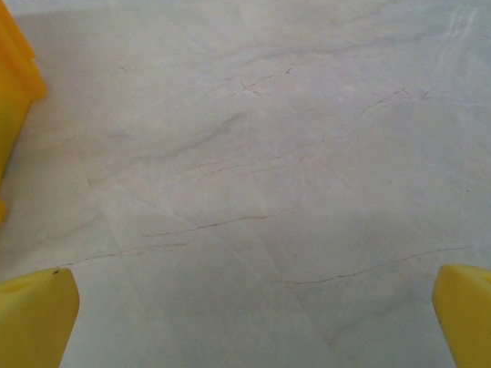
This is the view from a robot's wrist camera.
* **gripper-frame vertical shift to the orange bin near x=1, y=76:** 22 mm up
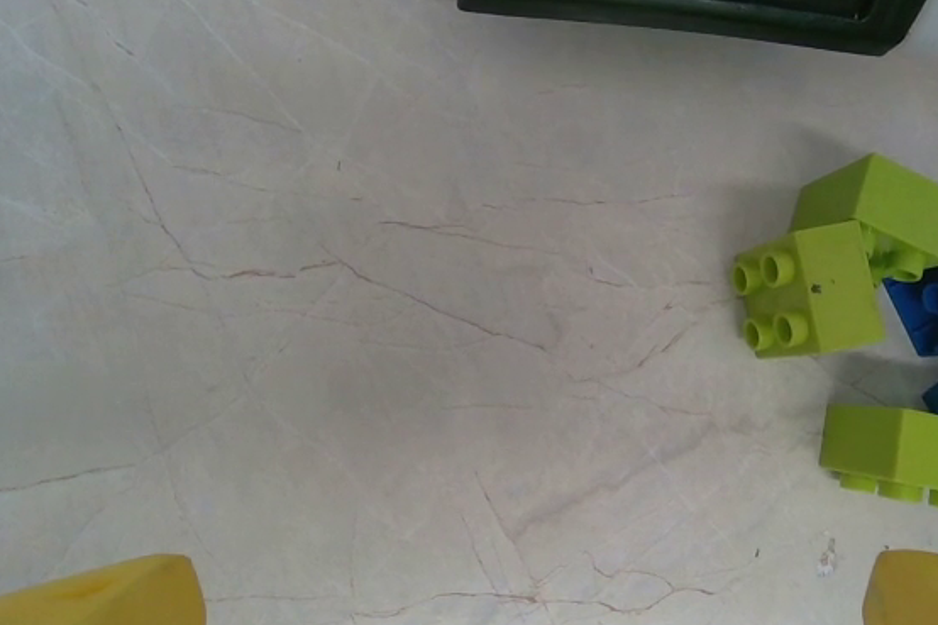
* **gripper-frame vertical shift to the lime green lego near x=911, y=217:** 25 mm up
